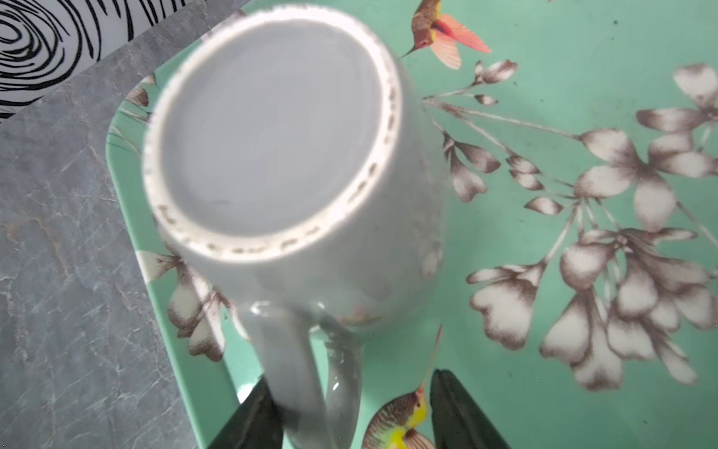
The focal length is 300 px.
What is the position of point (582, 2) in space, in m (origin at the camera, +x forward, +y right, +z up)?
(0.166, 0.126, 0.117)

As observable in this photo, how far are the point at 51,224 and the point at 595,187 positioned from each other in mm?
322

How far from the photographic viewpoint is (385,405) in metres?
0.133

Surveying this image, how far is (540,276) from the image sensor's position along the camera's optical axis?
0.134 m

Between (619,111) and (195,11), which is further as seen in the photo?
(195,11)

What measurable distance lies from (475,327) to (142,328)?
17.4 centimetres

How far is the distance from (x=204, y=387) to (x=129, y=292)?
7.9 centimetres

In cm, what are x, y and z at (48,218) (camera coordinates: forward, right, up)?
(20.4, -21.1, 0.4)

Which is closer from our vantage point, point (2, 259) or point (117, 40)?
point (2, 259)

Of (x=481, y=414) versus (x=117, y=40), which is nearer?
(x=481, y=414)

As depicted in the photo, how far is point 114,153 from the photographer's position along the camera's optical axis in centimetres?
18.3

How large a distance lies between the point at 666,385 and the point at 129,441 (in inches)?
9.29

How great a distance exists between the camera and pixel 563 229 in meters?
0.137

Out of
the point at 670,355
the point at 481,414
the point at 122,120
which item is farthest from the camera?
the point at 122,120

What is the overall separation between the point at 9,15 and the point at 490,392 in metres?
0.434

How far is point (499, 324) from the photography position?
5.21 inches

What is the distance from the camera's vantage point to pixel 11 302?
0.190 metres

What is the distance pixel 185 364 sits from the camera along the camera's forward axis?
14.1 cm

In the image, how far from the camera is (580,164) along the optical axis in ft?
0.469

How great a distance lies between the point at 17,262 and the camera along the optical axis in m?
0.198

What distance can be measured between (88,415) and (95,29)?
12.31 inches

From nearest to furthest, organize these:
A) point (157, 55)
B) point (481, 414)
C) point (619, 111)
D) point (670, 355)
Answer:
point (481, 414)
point (670, 355)
point (619, 111)
point (157, 55)

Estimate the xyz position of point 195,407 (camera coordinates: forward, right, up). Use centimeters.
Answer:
(13.4, -7.1, -7.4)
